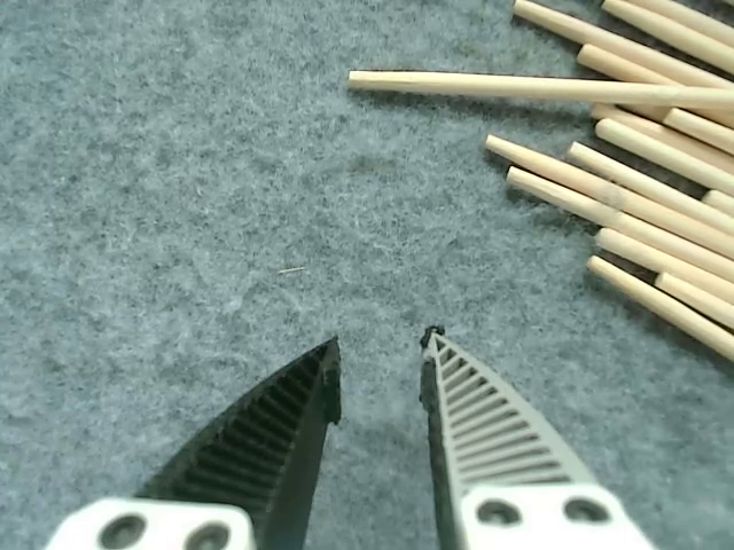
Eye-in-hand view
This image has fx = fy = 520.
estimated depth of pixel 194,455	8.6 centimetres
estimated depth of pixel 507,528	6.3 centimetres
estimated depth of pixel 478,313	14.2 centimetres
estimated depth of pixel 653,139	14.2 centimetres
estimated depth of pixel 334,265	14.6 centimetres
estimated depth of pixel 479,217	14.6 centimetres
